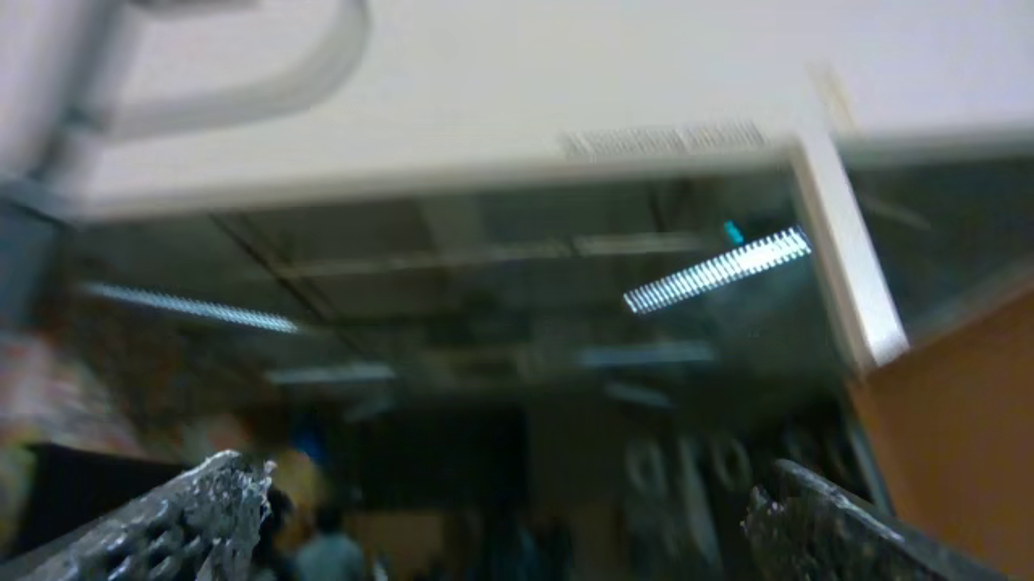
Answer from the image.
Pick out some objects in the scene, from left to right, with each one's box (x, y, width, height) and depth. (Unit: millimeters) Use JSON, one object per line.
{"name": "fluorescent ceiling light", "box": [82, 282, 219, 50], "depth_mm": 3147}
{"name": "fluorescent ceiling light", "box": [267, 362, 129, 22], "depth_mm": 3823}
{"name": "fluorescent ceiling light", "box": [344, 395, 52, 28], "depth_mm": 3689}

